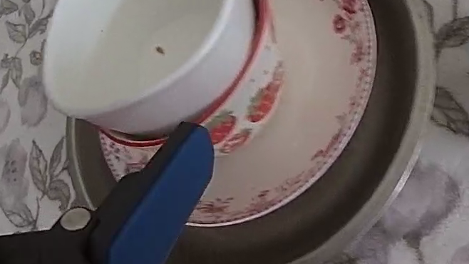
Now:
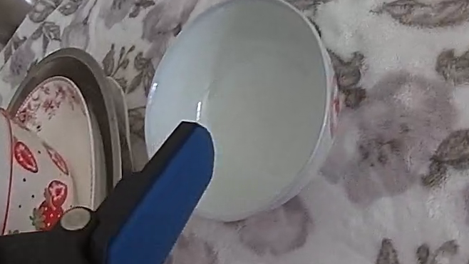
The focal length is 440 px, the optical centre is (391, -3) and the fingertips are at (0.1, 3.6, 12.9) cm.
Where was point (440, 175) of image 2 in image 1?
out of view
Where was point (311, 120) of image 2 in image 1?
out of view
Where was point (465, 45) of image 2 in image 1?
out of view
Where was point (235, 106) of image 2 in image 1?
out of view
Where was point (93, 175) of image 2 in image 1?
[368, 72]
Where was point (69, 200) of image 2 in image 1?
[282, 89]
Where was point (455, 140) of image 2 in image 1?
out of view
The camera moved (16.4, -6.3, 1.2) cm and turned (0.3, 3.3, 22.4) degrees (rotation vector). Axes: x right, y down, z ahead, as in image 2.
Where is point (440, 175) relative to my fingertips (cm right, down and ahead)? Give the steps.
Same point in image 1: out of view, so can't triangulate
Depth by eye ≈ 19.5 cm
Right of the camera ≈ 2.3 cm
Down from the camera ≈ 8.4 cm
From the fingertips = (right, down, depth) − fingertips = (2.3, 8.4, 19.5) − (0.1, 3.6, 12.9) = (2.2, 4.8, 6.6) cm
Would the fingertips close on that exact spot? no
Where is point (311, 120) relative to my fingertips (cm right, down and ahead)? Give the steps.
Same point in image 1: out of view, so can't triangulate
Depth by eye ≈ 20.7 cm
Right of the camera ≈ -3.9 cm
Down from the camera ≈ 6.0 cm
From the fingertips = (right, down, depth) − fingertips = (-3.9, 6.0, 20.7) − (0.1, 3.6, 12.9) = (-4.0, 2.4, 7.8) cm
Would the fingertips close on that exact spot? no
